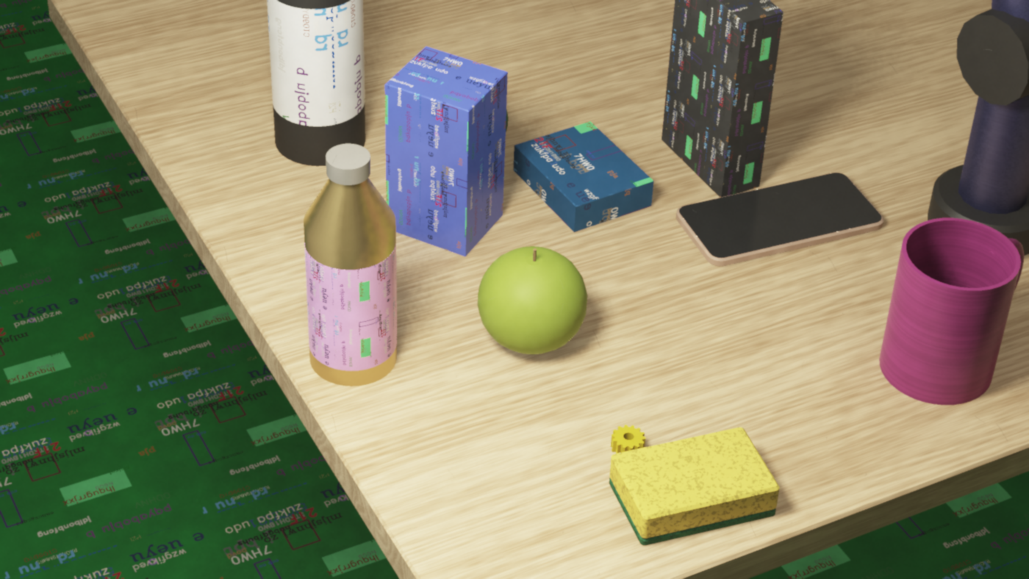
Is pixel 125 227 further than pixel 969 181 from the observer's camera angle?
Yes

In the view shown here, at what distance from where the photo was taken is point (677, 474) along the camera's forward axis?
1.31 meters

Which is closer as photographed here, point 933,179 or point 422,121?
point 422,121

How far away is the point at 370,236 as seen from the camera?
1.33 metres

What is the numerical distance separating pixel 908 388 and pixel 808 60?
1.468ft

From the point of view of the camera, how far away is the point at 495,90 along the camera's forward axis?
1.48 metres

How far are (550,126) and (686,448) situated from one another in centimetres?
43.2

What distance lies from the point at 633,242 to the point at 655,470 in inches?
11.29

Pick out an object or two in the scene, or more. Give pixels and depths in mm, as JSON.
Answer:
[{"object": "phone", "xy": [778, 219], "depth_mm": 1570}, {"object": "gear", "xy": [627, 439], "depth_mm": 1372}]

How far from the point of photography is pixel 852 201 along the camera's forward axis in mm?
1591

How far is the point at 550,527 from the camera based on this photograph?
4.299ft

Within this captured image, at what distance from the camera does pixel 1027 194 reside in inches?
60.82

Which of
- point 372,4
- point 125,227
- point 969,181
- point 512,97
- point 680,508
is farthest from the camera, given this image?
point 125,227

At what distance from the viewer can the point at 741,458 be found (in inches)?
52.24

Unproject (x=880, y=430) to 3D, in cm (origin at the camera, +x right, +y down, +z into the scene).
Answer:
(26.0, 10.0, 139.4)

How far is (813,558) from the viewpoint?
2304 mm

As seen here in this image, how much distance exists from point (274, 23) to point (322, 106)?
78mm

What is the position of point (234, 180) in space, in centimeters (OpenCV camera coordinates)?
(-22.8, -8.9, 160.0)
